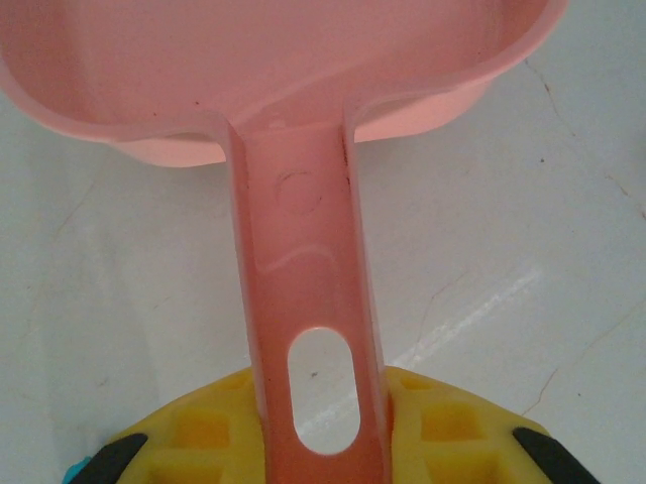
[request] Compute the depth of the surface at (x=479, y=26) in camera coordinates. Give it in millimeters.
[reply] Its depth is about 115 mm.
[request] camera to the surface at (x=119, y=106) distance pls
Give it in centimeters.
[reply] 12.0 cm or so.
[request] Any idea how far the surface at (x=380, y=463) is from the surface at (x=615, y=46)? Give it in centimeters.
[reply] ~19.8 cm
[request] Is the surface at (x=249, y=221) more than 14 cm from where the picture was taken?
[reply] no
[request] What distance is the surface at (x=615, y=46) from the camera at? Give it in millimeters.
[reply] Maybe 172 mm.
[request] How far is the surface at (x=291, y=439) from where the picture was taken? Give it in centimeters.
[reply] About 7.4 cm from the camera.
